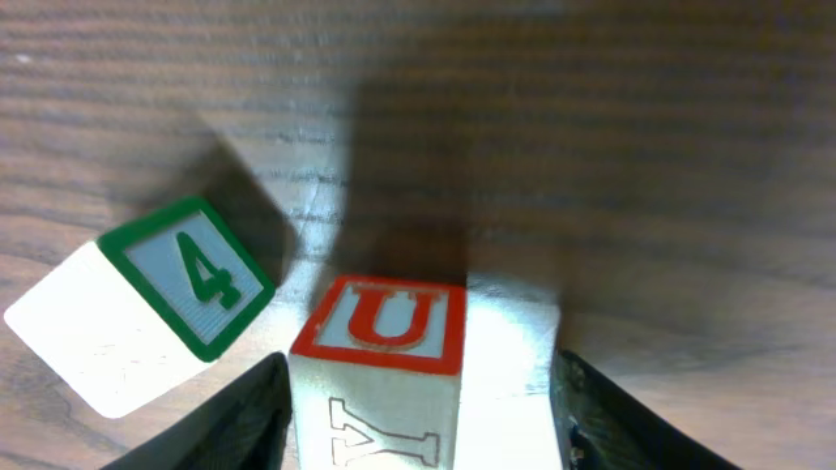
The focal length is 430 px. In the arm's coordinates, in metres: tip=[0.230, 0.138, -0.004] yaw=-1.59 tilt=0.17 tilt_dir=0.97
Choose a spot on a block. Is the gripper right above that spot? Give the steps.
Block: at (379, 346)
Where the gripper would land: (413, 388)
Gap right in the image ≈ -0.004 m
Gap up in the image ≈ 0.019 m
Image right, in the arm's axes = (cos(yaw), sin(yaw)) = (cos(-1.59), sin(-1.59)) = (-0.019, -1.000)
Image up, in the arm's axes = (-sin(yaw), cos(yaw)) = (1.000, -0.019)
Move = gap right × image right + gap up × image up = -0.004 × (-0.019, -1.000) + 0.019 × (1.000, -0.019) = (0.019, 0.004) m
New position = tip + move = (0.230, 0.138) + (0.019, 0.004) = (0.249, 0.142) m
Length of the move = √(0.019² + 0.004²) = 0.019 m
Lined up (within 0.02 m)? 0.019 < 0.02, so yes
